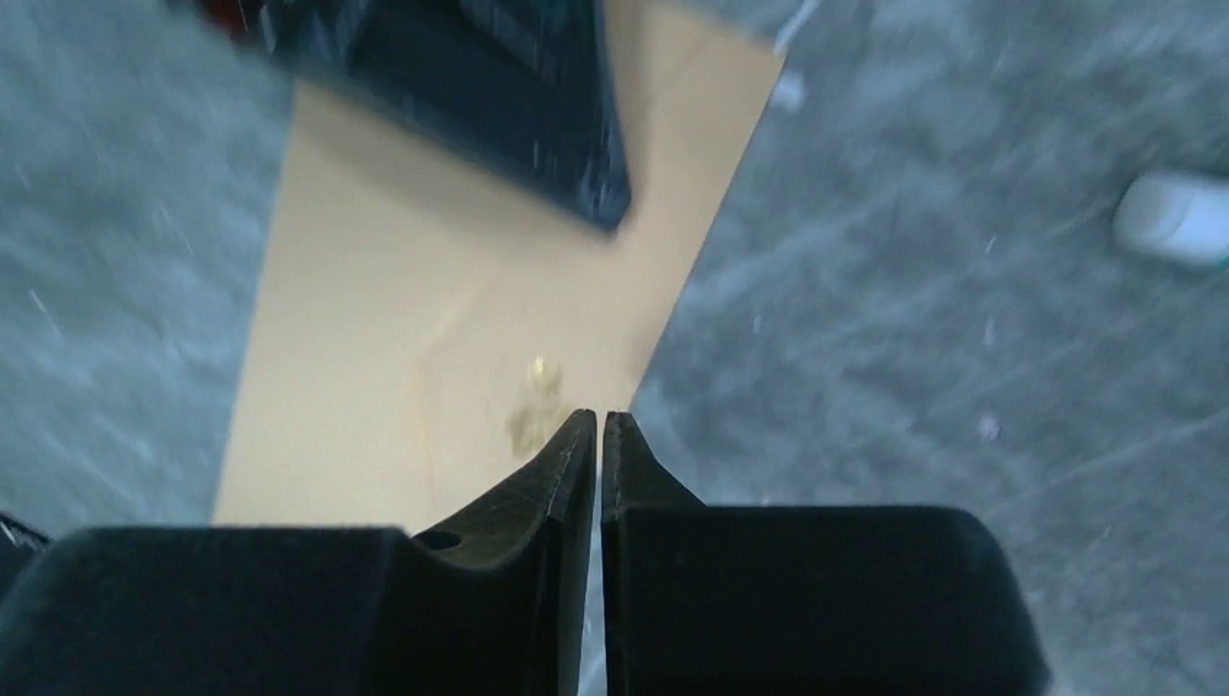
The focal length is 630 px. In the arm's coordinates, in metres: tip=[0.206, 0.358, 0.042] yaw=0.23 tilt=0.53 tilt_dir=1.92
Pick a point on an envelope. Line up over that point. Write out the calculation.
Envelope: pixel (463, 318)
Where the gripper would land: (614, 371)
Gap right in the image ~ -0.042 m
Gap up in the image ~ 0.016 m
Image right, in the arm's axes = (cos(yaw), sin(yaw)) = (cos(0.23), sin(0.23)) = (0.974, 0.228)
Image up, in the arm's axes = (-sin(yaw), cos(yaw)) = (-0.228, 0.974)
Move = gap right * image right + gap up * image up = -0.042 * (0.974, 0.228) + 0.016 * (-0.228, 0.974) = (-0.045, 0.006) m
Goal = tip + move = (0.206, 0.358) + (-0.045, 0.006) = (0.161, 0.364) m
Length of the move = sqrt((-0.045)**2 + 0.006**2) = 0.045 m
Lined up already (within 0.02 m)? 0.045 >= 0.02, so no
